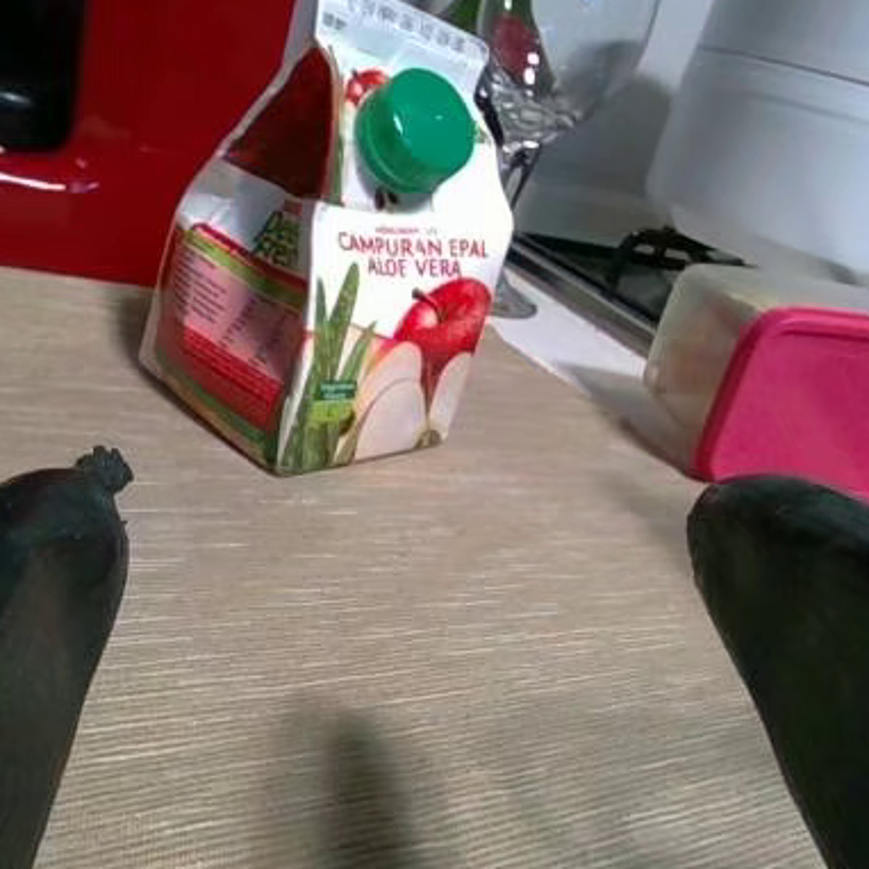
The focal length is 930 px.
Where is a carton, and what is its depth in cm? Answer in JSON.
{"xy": [340, 299], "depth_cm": 22.1}
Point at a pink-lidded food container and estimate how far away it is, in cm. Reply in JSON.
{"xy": [831, 394], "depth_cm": 28.8}
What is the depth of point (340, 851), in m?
0.132
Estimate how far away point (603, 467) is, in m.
0.293
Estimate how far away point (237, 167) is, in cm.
24.0
